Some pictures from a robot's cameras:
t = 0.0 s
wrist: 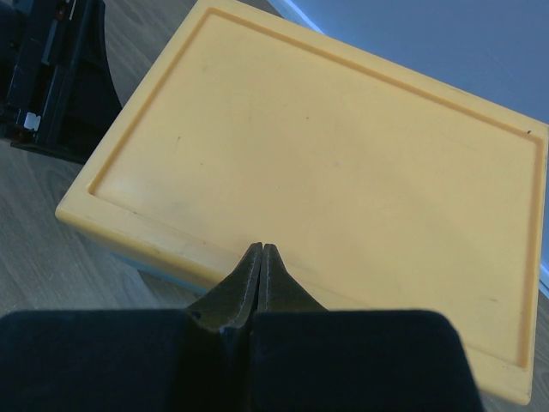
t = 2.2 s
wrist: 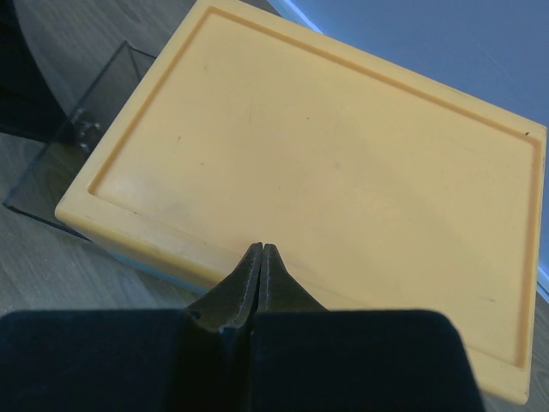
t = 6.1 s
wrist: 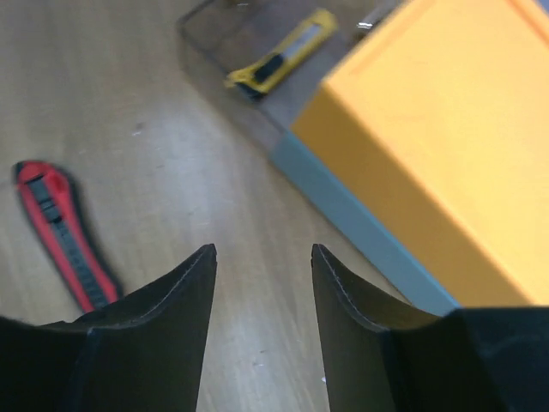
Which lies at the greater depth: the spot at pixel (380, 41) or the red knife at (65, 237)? red knife at (65, 237)
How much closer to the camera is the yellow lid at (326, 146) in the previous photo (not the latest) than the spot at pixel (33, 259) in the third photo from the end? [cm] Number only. 9.4
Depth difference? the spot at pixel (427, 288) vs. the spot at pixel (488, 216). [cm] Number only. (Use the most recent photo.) 8.9
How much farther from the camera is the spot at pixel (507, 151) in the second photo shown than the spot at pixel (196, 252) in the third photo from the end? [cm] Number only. 5.0
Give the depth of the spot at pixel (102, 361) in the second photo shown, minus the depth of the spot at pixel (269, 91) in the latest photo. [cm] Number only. -29.8
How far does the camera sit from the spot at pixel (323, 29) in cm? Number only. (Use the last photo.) 34.7
